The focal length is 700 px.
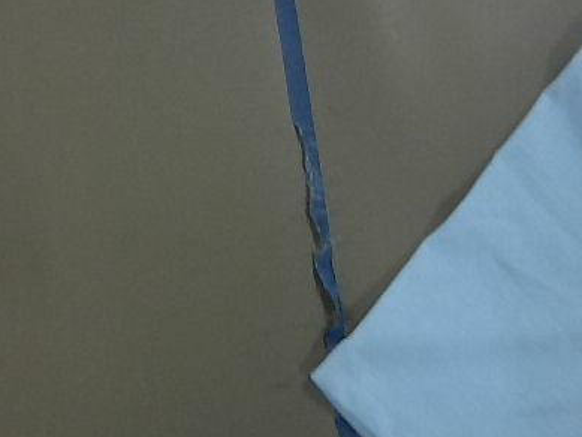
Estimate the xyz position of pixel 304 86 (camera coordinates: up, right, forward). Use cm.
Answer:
(6.2, 0.6, 32.1)

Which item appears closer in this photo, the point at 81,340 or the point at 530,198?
the point at 81,340

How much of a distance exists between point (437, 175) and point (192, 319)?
0.13 m

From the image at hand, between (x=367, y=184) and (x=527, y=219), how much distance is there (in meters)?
0.08

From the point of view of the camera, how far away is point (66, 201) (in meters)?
0.29

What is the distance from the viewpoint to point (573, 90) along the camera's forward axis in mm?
354

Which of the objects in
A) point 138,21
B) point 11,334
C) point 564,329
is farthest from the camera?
point 564,329

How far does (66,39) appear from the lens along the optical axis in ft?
0.97

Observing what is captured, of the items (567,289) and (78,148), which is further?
(567,289)

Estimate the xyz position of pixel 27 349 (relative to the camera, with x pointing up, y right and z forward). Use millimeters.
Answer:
(-51, -102, 274)

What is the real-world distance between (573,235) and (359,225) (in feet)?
0.36

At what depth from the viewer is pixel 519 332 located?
327 mm

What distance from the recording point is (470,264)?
32.6 centimetres

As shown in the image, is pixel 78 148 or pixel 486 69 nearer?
pixel 78 148

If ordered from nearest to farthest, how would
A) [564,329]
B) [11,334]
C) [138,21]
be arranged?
[11,334] < [138,21] < [564,329]

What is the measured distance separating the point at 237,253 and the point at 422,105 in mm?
116

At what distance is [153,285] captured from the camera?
29.0 centimetres

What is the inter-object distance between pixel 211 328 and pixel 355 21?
0.16 m

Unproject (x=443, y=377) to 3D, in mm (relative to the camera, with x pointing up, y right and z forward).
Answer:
(-70, 67, 314)

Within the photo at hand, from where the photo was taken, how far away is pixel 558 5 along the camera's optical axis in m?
0.36

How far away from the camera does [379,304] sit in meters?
0.31

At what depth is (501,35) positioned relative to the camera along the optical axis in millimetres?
352

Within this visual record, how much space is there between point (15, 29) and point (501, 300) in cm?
24.9
